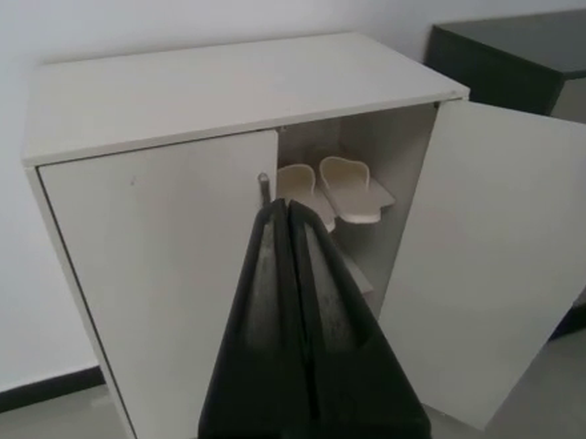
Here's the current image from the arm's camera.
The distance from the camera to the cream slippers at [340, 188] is 69.1 cm.
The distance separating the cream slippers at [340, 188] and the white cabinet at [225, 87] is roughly 26.5 cm.
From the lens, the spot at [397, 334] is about 79.6 cm away.
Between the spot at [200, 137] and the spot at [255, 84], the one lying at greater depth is the spot at [255, 84].
